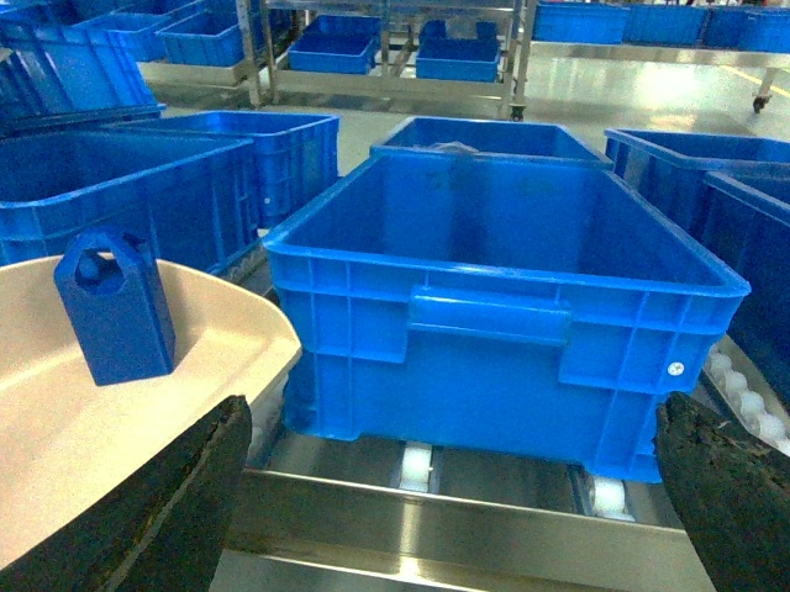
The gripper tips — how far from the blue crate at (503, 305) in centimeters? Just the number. 22.0
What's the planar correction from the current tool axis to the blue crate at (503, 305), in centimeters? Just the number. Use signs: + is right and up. [5.1, -8.6]
